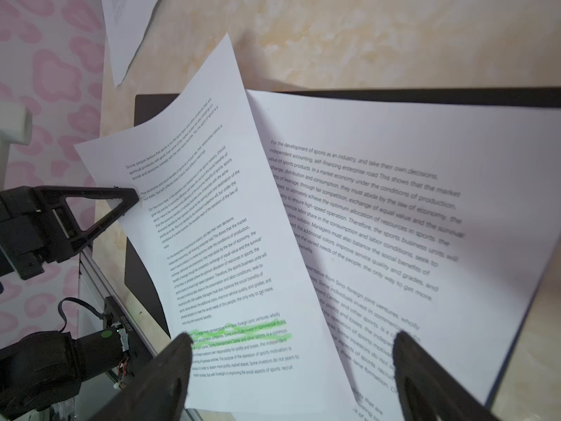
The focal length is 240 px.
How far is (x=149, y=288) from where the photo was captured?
1.212 ft

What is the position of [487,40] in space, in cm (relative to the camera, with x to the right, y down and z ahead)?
(10.7, -8.2, 11.7)

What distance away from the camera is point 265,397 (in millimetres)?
214

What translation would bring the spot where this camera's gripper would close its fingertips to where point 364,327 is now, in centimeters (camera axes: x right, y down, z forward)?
(5.4, 2.3, 6.3)

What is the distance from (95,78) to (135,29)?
0.250m

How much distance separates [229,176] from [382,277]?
15.1 cm

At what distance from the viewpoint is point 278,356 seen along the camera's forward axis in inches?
7.95

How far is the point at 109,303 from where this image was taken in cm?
46.2

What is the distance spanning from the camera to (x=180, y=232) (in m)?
0.272

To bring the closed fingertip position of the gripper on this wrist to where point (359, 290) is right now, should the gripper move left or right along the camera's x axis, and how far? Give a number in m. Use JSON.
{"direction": "right", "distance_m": 0.051}

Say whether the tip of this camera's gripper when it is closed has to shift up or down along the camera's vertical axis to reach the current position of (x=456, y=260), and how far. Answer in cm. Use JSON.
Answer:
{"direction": "up", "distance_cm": 2.5}

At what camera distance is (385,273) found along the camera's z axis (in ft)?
0.484

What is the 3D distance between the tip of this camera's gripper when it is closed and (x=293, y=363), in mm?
120

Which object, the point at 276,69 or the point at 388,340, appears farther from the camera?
the point at 276,69

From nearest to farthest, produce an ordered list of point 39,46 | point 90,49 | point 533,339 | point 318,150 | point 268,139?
point 533,339
point 318,150
point 268,139
point 39,46
point 90,49

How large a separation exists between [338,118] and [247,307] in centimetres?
17.0

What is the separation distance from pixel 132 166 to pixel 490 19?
13.18 inches

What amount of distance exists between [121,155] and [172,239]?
0.113m

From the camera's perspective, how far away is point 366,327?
0.156 metres

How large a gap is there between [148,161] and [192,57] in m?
0.127

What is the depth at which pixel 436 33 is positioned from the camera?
131 millimetres

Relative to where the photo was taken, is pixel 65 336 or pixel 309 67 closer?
pixel 309 67

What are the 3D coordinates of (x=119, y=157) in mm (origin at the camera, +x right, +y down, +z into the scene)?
(-191, -59, 288)

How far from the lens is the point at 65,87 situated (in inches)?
20.32

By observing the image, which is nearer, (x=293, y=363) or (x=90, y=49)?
(x=293, y=363)

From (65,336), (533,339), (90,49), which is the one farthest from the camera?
(90,49)

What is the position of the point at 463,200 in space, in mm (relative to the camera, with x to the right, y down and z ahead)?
(98, -5, 122)
